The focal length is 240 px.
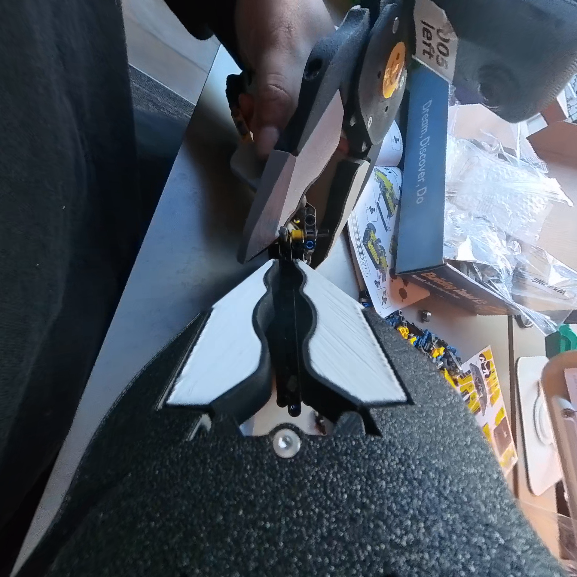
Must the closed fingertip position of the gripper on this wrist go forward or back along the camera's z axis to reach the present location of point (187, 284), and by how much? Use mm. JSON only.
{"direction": "forward", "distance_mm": 31}

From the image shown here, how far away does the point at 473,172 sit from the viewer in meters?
0.368

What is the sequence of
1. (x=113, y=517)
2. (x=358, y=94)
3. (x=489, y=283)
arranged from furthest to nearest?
1. (x=489, y=283)
2. (x=358, y=94)
3. (x=113, y=517)

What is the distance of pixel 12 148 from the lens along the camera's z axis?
7.8 cm

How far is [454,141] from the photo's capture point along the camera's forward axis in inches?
12.80

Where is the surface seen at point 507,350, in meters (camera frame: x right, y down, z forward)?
(0.393, 0.111, 0.435)

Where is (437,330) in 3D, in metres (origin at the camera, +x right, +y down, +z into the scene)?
(0.207, 0.059, 0.336)

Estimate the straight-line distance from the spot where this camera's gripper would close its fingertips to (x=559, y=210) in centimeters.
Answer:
52.6

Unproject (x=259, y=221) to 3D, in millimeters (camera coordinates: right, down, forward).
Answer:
(-16, -37, 134)

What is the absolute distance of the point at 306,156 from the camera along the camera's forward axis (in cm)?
12.7

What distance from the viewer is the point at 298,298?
141 millimetres

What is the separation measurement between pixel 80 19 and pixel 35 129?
59 mm

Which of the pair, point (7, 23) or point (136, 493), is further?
point (7, 23)

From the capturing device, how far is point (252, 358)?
75mm

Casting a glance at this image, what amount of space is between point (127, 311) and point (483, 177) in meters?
0.488

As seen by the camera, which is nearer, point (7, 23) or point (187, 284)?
point (7, 23)

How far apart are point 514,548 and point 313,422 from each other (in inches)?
7.75

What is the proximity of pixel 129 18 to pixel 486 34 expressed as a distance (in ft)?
4.121

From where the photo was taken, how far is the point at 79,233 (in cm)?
12.6

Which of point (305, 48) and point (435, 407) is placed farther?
point (305, 48)

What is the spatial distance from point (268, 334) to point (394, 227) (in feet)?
0.805

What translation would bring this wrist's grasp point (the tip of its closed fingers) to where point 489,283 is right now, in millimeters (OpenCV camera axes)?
(270, 8, 172)

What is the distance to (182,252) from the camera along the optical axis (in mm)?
185

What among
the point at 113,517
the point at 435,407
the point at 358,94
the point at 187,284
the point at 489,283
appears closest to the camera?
the point at 113,517

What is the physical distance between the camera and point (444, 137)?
28.0 cm

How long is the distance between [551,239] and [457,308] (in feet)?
0.631

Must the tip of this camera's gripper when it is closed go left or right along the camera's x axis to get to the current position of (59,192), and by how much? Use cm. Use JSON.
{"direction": "left", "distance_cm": 9.6}
